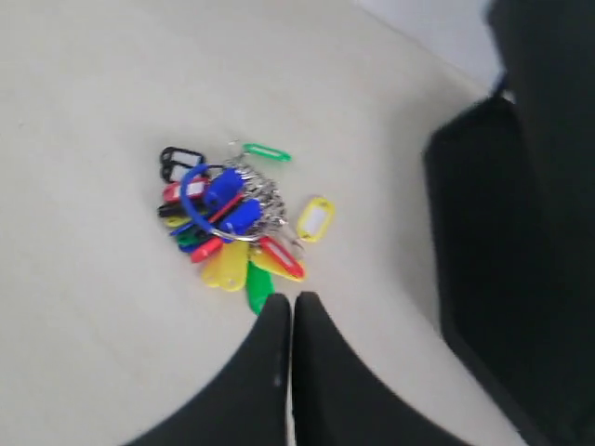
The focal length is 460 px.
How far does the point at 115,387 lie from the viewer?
1.042 ft

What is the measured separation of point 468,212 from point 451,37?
0.22 metres

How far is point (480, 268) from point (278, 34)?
1.132ft

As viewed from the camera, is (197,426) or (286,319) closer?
(197,426)

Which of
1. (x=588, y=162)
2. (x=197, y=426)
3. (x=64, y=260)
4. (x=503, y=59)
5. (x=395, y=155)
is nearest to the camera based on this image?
(x=197, y=426)

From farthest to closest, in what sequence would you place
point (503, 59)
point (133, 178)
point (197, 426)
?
point (133, 178) > point (503, 59) > point (197, 426)

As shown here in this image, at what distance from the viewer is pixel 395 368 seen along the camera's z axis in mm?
344

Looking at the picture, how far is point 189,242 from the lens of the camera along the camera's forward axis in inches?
14.61

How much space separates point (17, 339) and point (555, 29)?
422 millimetres

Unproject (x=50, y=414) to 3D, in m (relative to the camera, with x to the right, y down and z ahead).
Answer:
(-0.162, 0.139, 0.305)

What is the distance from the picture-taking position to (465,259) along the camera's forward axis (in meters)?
0.39

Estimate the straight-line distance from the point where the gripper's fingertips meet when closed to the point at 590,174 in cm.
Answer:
18.7

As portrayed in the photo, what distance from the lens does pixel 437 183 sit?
0.42 m

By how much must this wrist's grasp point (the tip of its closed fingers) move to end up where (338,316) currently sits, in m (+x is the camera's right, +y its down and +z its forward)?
(0.034, 0.057, 0.241)

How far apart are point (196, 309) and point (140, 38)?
12.79 inches

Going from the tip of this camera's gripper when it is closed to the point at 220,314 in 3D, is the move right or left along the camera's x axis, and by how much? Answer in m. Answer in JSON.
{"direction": "left", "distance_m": 0.057}

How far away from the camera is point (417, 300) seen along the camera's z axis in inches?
14.77

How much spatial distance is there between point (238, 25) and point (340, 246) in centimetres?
30.7

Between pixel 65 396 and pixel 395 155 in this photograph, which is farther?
pixel 395 155

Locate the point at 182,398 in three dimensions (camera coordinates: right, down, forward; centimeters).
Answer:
(-7.8, 13.4, 31.9)

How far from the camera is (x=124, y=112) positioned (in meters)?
0.45

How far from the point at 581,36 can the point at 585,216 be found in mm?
149

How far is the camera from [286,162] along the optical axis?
0.44 metres

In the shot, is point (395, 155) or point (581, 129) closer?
point (581, 129)

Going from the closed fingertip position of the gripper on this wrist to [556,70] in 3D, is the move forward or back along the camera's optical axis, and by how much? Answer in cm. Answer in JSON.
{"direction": "forward", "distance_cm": 15.4}

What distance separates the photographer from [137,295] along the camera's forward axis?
35.3 centimetres

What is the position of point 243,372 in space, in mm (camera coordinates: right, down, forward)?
(-9, 29, 79)
